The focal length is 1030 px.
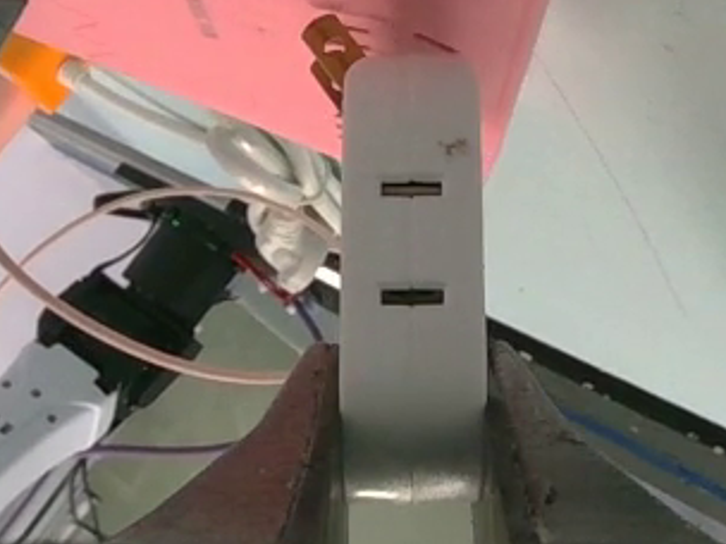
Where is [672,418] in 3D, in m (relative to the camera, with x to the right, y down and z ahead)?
(0.127, 0.060, 0.415)

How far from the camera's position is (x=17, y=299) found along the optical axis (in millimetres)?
991

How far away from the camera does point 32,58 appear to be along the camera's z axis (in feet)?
1.646

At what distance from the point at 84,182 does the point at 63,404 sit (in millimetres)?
418

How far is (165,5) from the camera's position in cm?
16.4

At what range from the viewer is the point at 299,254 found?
43.1 centimetres

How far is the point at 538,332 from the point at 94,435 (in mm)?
324

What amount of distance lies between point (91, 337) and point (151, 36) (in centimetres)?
50.6

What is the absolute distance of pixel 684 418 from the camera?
0.406 m

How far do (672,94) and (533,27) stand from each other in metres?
0.068

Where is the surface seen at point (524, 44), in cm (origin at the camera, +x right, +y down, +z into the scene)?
(2.3, -3.3, 14.5)

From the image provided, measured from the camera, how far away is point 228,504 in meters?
0.086

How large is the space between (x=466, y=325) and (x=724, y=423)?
28.9 centimetres

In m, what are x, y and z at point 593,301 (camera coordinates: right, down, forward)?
(0.079, 0.010, 0.347)

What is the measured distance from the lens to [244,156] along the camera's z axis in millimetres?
318

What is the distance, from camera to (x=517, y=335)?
0.462 meters

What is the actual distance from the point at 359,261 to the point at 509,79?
5.2 centimetres

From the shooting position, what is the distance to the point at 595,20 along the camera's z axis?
192 millimetres
